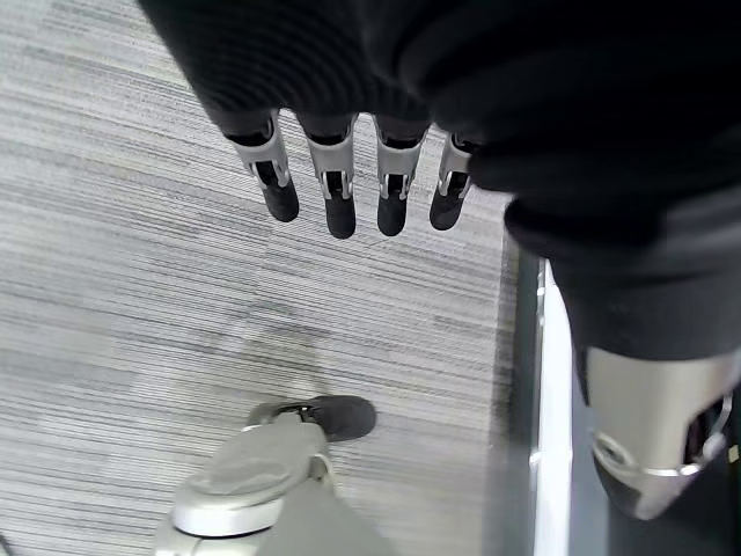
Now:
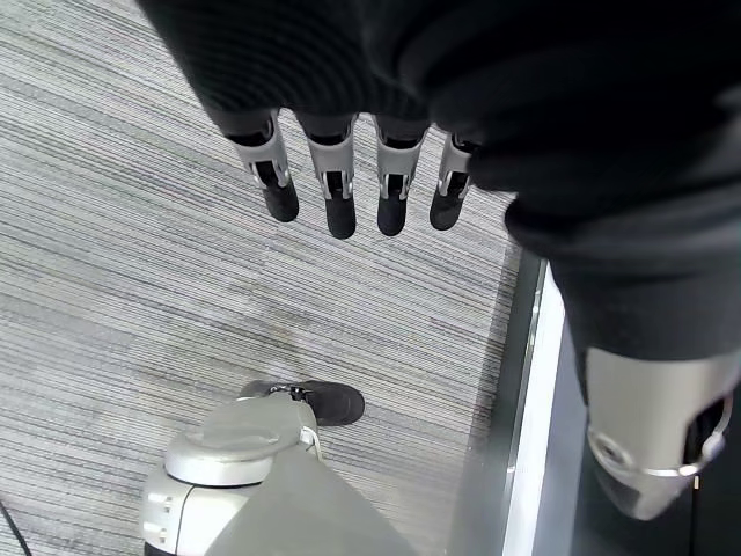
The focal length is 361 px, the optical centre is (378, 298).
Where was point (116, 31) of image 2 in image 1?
[85, 77]
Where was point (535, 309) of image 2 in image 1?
[540, 292]
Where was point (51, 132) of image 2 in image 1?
[32, 183]
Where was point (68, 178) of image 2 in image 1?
[54, 226]
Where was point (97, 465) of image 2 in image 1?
[111, 508]
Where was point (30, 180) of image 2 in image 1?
[17, 233]
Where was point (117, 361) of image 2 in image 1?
[121, 402]
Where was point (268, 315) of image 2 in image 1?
[267, 335]
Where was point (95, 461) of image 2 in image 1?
[108, 505]
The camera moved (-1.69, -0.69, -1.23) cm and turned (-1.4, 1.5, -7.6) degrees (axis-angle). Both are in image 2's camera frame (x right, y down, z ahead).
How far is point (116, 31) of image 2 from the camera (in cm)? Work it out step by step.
Same point in image 1: (85, 77)
Lens distortion: small
With the camera's turn undone = (85, 77) rotated by (1.4, -1.5, 7.6) degrees = (98, 21)
Shift in x = 98 - 116 = -18 px
Pixels from centre = 98 - 378 = -280 px
Depth = (focal length × move right - pixels from centre × move ahead) / shift = (361 × (-1.69) - (-280) × (-1.23)) / (-18) = (-610.09 - 344.4) / (-18) = -954.49 / (-18) = 53.0 cm
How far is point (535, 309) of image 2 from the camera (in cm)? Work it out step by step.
Same point in image 1: (540, 292)
Lens distortion: small
With the camera's turn undone = (540, 292) rotated by (1.4, -1.5, 7.6) degrees = (529, 304)
Shift in x = 529 - 535 = -6 px, too small to triangulate
Depth ≈ 52.4 cm
